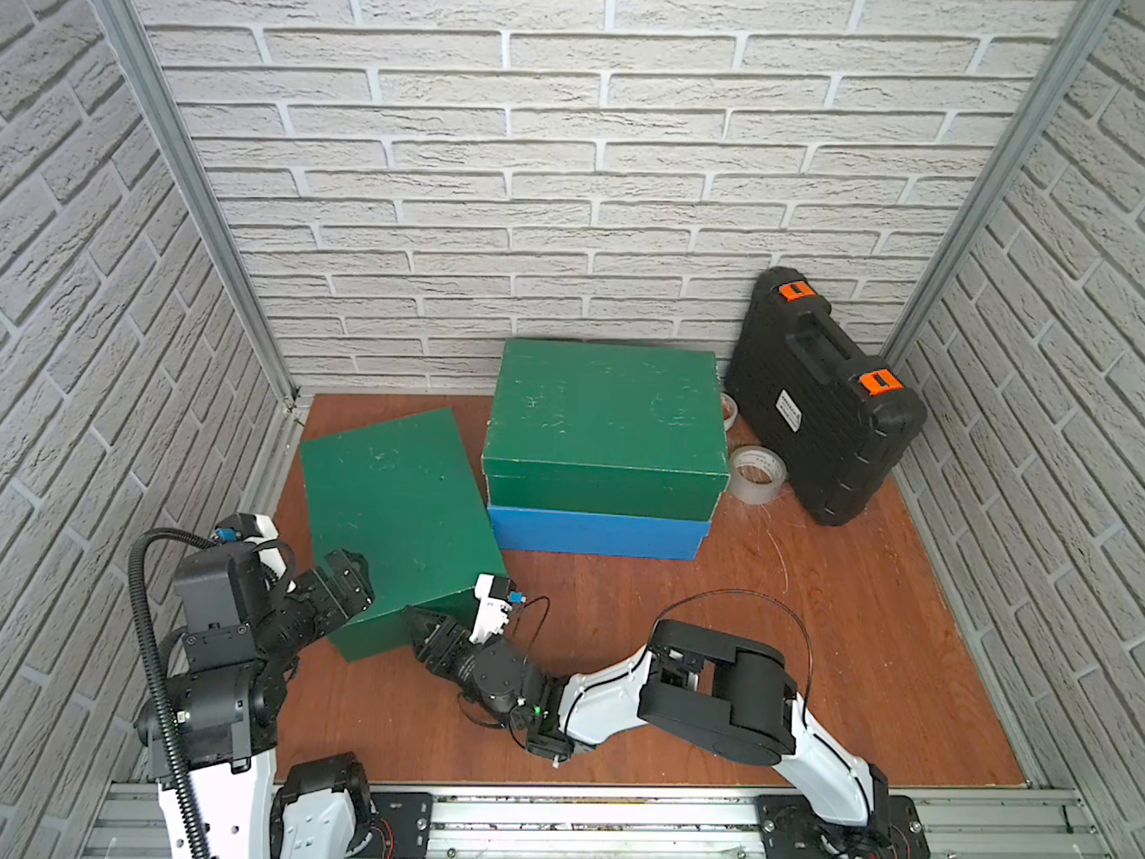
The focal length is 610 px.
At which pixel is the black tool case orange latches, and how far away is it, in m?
(787, 335), 0.993 m
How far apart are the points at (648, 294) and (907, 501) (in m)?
0.620
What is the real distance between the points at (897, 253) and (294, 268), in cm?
103.1
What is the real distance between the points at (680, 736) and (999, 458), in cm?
72.0
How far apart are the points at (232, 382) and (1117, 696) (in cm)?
134.5
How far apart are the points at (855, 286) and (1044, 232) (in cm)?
28.4
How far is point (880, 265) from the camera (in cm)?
105.5
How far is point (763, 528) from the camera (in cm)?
103.7
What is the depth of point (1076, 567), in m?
0.781
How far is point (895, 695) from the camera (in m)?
0.865
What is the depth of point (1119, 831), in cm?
73.2
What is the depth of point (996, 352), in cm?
92.8
